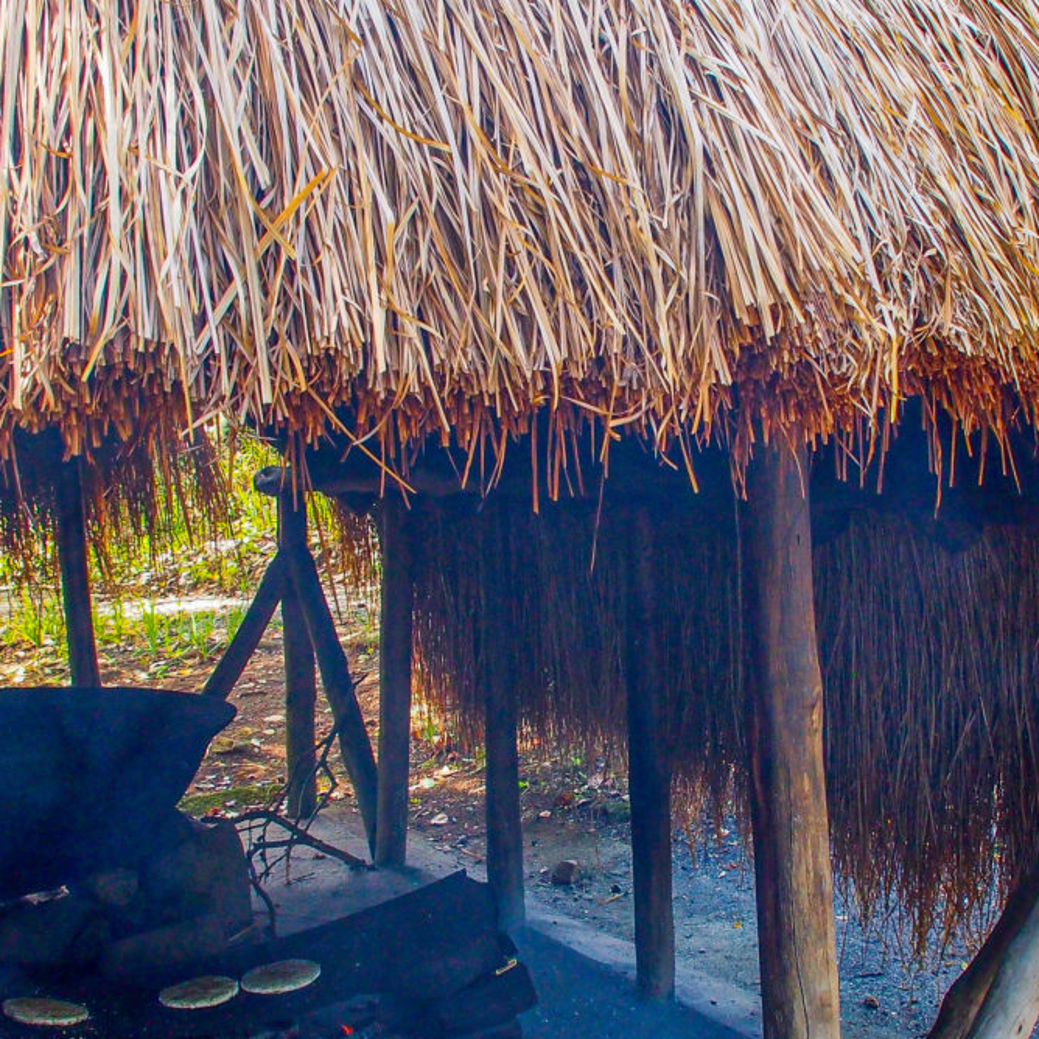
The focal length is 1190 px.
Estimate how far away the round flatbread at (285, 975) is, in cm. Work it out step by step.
Endpoints: (241, 985), (321, 969)
True span ≈ 20.0 cm
Apparent span = √((321 - 241)² + (985 - 969)²) = 82 px
Depth = focal length × true span / apparent span = 1190 × 20.0 / 82 = 290.2 cm
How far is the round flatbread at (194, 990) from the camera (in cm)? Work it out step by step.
Endpoints: (159, 1003), (239, 984)
True span ≈ 19.5 cm
Apparent span = √((239 - 159)² + (1003 - 984)²) = 82 px
Depth = focal length × true span / apparent span = 1190 × 19.5 / 82 = 283.0 cm
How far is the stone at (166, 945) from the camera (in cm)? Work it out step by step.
Endpoints: (99, 969), (234, 931)
True span ≈ 35.0 cm
Apparent span = √((234 - 99)² + (969 - 931)²) = 140 px
Depth = focal length × true span / apparent span = 1190 × 35.0 / 140 = 297.5 cm
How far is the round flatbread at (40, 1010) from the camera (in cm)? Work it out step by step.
Endpoints: (1, 1009), (89, 1013)
True span ≈ 19.9 cm
Apparent span = √((89 - 1)² + (1013 - 1009)²) = 88 px
Depth = focal length × true span / apparent span = 1190 × 19.9 / 88 = 269.1 cm
